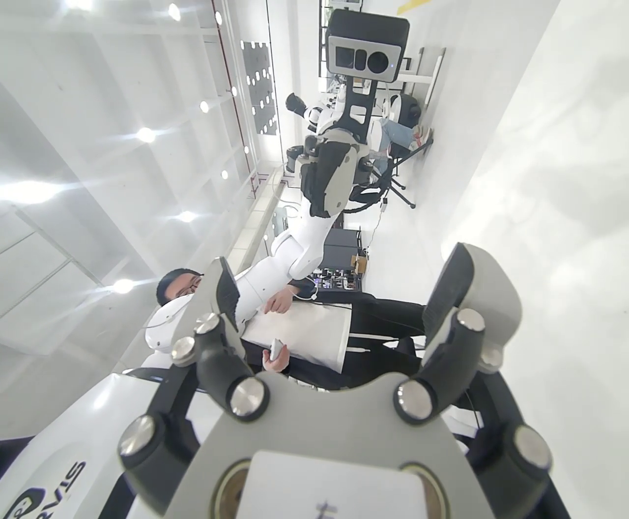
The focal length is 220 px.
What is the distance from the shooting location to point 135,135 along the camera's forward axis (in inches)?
138.79

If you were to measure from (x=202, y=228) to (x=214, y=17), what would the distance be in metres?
4.437

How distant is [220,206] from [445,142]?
481.9 centimetres

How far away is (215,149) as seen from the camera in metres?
4.829

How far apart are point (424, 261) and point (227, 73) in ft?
19.745

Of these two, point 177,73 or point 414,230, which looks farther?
point 177,73

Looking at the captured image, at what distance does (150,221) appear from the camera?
3784mm

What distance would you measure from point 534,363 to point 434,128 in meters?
2.273

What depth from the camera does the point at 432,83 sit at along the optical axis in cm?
212.4

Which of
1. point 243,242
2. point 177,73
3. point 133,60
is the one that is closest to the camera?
point 133,60

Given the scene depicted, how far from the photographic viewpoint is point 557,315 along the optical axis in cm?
25.3

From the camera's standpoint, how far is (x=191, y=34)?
13.601 feet

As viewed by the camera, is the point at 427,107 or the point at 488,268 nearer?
the point at 488,268

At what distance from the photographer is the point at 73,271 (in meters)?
2.984

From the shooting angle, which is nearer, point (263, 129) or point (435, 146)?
point (435, 146)

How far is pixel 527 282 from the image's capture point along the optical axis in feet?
0.967

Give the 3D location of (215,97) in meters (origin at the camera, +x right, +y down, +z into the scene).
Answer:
(-2.529, -3.126, 4.698)

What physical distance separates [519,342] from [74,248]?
185.57 inches

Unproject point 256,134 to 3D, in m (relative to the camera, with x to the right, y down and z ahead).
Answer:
(-2.046, -2.859, 5.761)

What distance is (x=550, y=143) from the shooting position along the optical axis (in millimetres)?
276

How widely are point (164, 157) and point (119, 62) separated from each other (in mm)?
1345

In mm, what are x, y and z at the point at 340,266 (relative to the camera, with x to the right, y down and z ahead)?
(166, 559, 5121)

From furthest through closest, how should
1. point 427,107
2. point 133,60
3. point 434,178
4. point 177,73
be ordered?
point 177,73, point 133,60, point 427,107, point 434,178
